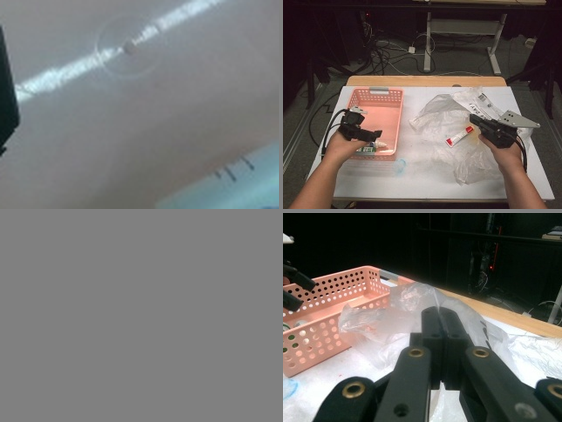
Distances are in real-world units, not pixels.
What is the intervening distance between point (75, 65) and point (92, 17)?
0.069 feet

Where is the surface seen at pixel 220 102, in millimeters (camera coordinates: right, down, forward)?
(32, -1, 173)

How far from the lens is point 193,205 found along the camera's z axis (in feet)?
0.457

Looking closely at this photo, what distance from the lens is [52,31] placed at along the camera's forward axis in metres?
0.186

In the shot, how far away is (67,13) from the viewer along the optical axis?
7.37 inches

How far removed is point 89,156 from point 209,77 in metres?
0.054

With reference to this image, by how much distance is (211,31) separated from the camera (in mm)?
180

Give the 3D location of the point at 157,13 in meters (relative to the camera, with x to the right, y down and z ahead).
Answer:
(0.008, -0.037, 0.184)

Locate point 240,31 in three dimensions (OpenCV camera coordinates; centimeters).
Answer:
(4.2, -3.0, 17.8)

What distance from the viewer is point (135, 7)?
0.185 meters

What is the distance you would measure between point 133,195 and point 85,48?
0.197 ft

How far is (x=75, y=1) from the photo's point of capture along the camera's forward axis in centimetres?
18.8

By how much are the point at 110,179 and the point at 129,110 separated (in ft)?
0.085

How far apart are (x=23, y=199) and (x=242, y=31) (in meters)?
0.104

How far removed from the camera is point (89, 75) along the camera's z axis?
0.180 m

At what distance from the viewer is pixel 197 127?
0.172 m

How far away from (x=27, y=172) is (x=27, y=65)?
4.1 cm

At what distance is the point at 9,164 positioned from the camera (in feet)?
0.574
